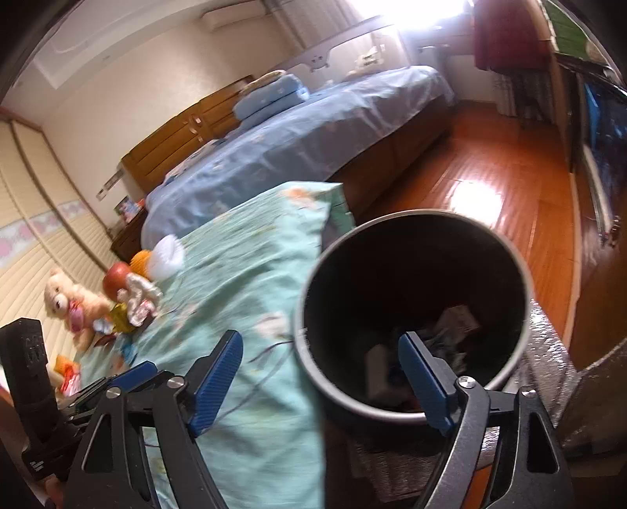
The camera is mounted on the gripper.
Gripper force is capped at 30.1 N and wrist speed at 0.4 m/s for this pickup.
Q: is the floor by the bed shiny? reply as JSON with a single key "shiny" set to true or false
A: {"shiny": true}
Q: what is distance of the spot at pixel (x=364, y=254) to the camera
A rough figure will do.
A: ~10 inches
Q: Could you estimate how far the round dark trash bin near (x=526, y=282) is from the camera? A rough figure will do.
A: ~5 inches
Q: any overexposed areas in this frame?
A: Yes, the window area at the top is blown out to white.
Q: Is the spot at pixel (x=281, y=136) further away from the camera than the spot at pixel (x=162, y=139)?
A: Nope
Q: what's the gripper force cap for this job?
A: The gripper force cap is 30.1 N.
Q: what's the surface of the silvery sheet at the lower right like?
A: It has a shiny, bumpy, crinkled texture.
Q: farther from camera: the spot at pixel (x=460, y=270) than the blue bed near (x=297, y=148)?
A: Nope
